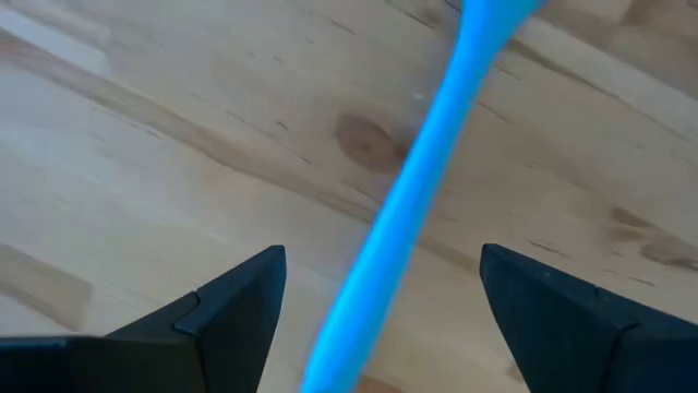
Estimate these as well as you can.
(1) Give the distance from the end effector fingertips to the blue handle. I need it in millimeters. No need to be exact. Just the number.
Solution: 88
